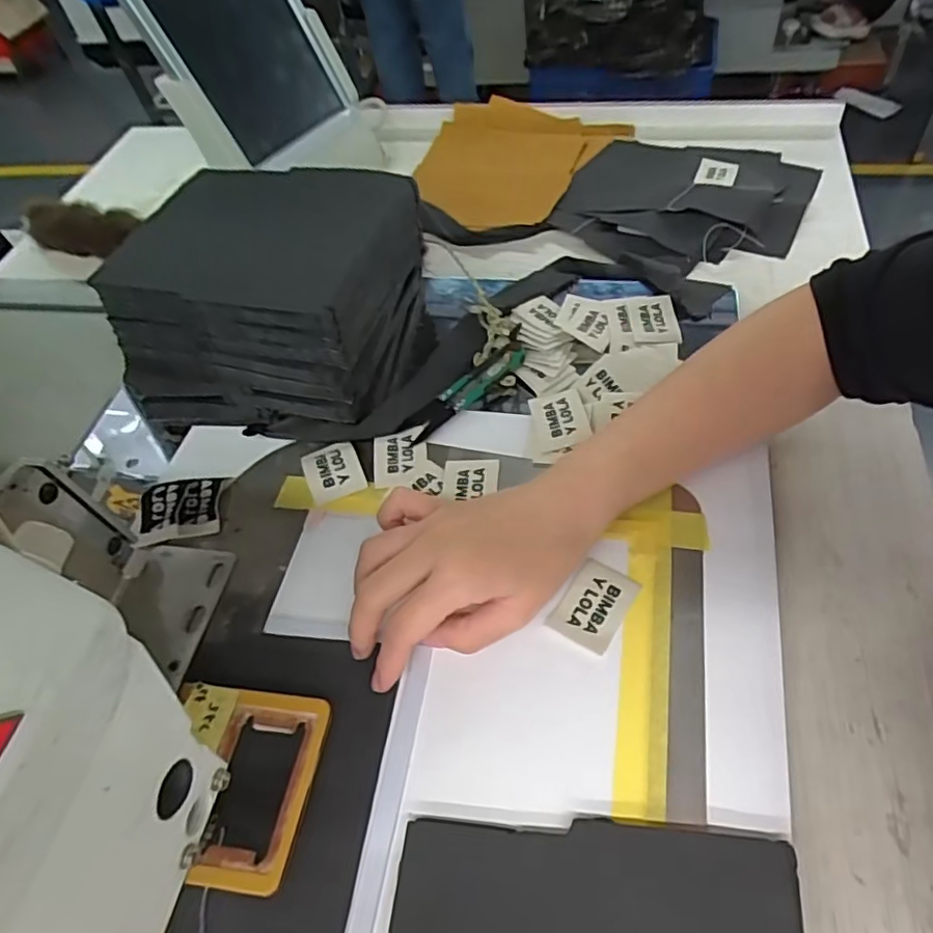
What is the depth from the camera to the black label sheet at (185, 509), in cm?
39.4
